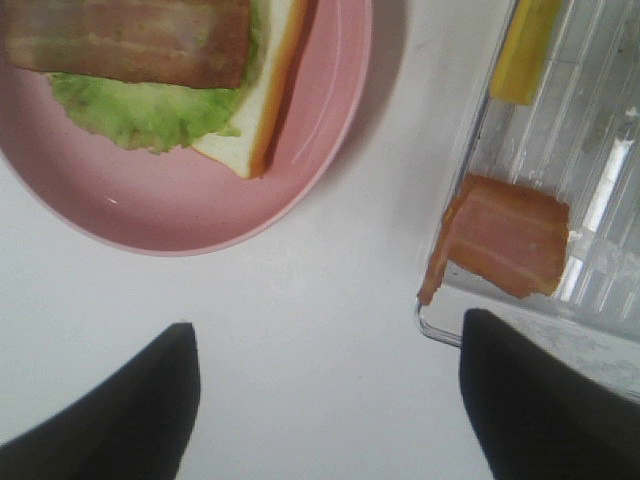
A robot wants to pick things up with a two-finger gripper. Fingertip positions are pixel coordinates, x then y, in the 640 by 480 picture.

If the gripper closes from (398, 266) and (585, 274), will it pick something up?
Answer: Yes

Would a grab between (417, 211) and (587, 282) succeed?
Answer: Yes

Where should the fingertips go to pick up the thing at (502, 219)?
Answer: [[415, 230], [581, 283]]

